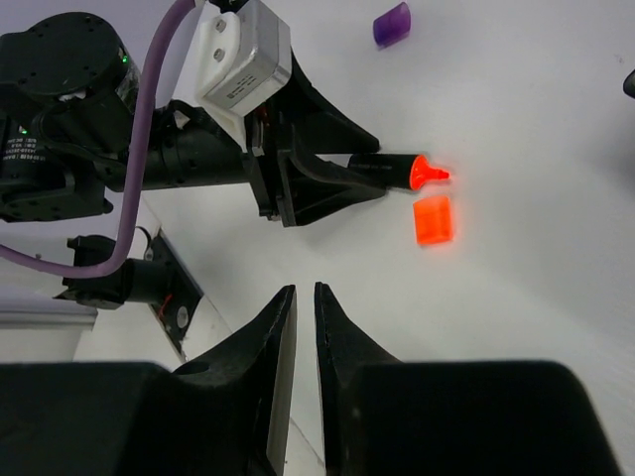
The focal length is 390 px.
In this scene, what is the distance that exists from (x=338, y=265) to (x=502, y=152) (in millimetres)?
160

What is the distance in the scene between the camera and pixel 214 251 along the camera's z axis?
0.509m

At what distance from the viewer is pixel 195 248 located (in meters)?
0.549

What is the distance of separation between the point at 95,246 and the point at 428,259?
0.411m

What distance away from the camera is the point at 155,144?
25.7cm

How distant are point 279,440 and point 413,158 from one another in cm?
25.5

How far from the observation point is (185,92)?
669 mm

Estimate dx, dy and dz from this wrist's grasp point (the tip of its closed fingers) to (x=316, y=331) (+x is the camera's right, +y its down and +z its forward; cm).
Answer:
(0.4, 0.3, -5.5)

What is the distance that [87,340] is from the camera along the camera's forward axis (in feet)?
2.730

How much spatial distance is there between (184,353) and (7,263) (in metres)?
0.224

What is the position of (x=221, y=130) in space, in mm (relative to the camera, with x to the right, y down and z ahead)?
(-63, -72, 255)

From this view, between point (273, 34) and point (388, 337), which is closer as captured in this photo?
point (273, 34)

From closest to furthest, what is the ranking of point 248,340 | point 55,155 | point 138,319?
point 248,340, point 55,155, point 138,319

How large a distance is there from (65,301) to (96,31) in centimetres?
72.9

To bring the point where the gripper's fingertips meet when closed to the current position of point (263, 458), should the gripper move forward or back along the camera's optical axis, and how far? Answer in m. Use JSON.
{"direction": "back", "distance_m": 0.084}

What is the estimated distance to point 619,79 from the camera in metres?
0.218

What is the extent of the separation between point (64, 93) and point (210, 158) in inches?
3.50

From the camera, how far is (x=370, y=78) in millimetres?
358

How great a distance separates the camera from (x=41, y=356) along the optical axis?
2.700ft

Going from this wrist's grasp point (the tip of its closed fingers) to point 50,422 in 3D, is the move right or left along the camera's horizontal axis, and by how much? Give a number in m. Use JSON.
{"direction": "left", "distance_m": 0.016}

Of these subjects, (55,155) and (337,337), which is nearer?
(337,337)

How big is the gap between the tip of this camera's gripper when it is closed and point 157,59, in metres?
0.144

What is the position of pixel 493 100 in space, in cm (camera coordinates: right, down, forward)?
(12.1, -9.8, 27.0)

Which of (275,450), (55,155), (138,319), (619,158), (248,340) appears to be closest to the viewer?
(275,450)

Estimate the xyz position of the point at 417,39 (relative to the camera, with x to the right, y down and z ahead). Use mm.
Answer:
(82, -170, 327)

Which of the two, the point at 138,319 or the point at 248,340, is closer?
the point at 248,340

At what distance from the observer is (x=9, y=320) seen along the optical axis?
706 mm
